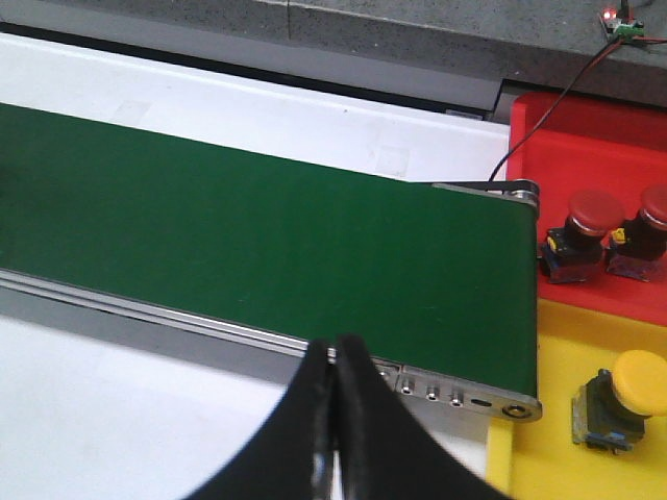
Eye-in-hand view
Q1. If someone wants to set a spoon beside the red button at pixel x=596, y=210 on the side opposite the gripper, which side, left or right, in the camera's view should they use?
[a] left [b] right
A1. [b]

Q2. Suppose someone nudged the red button at pixel x=596, y=210 closer to the gripper. In the camera's view, would it shift left or right?
[a] left [b] right
A2. [a]

